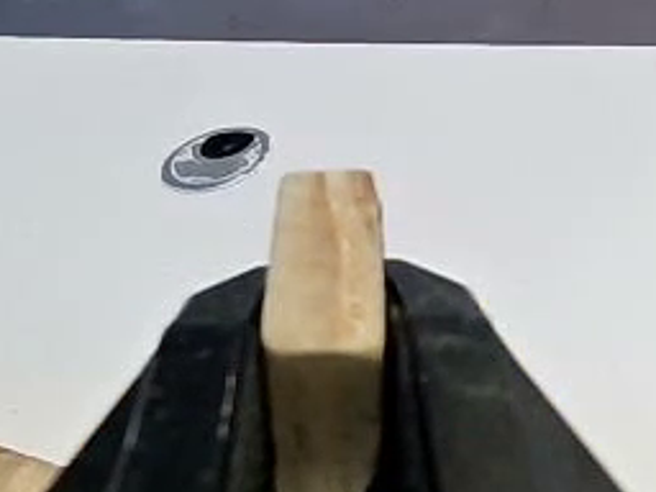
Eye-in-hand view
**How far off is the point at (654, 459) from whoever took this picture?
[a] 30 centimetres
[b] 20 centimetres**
[b]

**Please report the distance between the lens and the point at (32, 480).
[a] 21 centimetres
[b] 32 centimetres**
[a]

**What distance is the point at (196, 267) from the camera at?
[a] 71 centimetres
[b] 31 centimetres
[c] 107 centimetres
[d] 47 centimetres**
[b]

